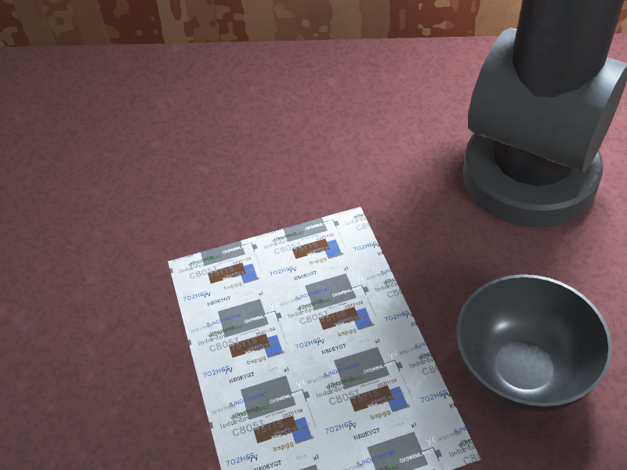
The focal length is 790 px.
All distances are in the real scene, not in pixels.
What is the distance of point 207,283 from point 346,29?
1.327 ft

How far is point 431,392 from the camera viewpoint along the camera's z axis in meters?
0.707

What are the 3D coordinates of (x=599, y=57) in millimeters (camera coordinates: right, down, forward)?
(249, -154, 690)

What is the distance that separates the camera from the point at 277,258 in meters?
0.809

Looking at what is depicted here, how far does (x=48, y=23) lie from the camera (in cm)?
101.9

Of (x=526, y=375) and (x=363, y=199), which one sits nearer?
(x=526, y=375)

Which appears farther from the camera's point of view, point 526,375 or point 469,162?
point 469,162

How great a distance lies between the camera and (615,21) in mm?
674

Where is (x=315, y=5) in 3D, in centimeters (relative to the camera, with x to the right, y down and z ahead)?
(0.2, -28.4, 98.1)

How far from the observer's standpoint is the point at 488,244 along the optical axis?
804 mm

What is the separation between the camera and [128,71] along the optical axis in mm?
1005

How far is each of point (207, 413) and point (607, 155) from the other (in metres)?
0.511

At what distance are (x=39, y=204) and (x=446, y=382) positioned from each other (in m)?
0.481

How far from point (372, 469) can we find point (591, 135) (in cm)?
34.9

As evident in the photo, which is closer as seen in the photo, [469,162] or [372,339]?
[372,339]

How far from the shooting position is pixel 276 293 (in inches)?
30.80

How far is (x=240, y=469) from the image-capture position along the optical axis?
673 mm
